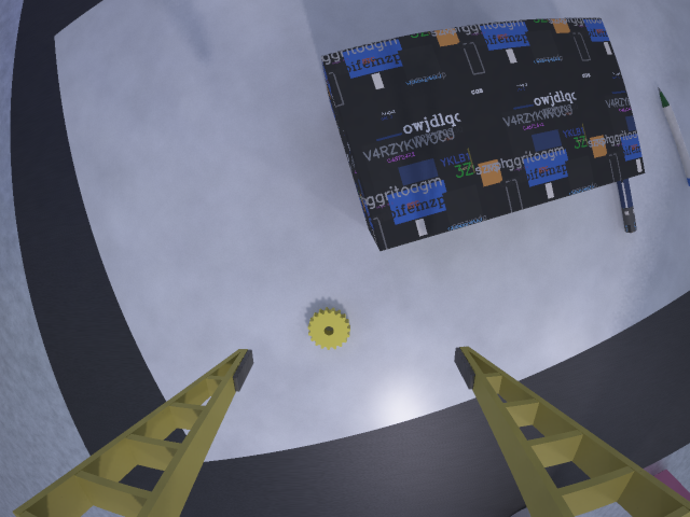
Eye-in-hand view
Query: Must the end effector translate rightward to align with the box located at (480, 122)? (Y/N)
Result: Y
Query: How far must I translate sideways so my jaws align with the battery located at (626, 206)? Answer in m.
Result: 0.208 m right
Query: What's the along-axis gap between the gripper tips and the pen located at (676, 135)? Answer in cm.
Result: 11.4 cm
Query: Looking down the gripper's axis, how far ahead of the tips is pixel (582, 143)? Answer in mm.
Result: 35 mm
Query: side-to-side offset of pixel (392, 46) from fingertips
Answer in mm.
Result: 16 mm right
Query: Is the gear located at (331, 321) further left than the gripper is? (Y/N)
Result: Y
